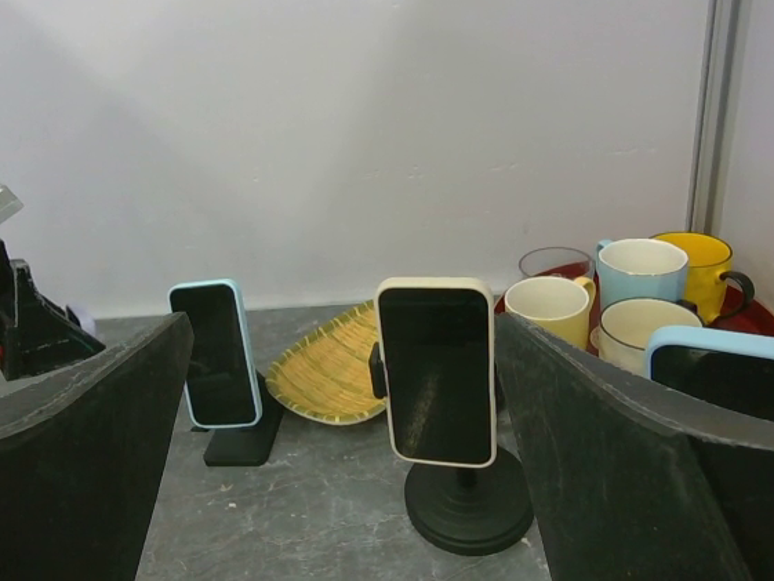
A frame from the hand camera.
Along the line the hand is pointing, how far ahead of the fingertips does the blue-cased phone near [222, 395] lie? Round it. Spell it out. Six inches
Along the line the hand is pointing, how far ahead of the fingertips does the cream mug near [558, 304] lie? Round it. Spell it out. Nine inches
For alignment with the cream mug near [558, 304], would you move the gripper left or right? Right
In this wrist-cam shot, is the blue-cased phone near [222, 395] on the left or the right side of the fingers? Left
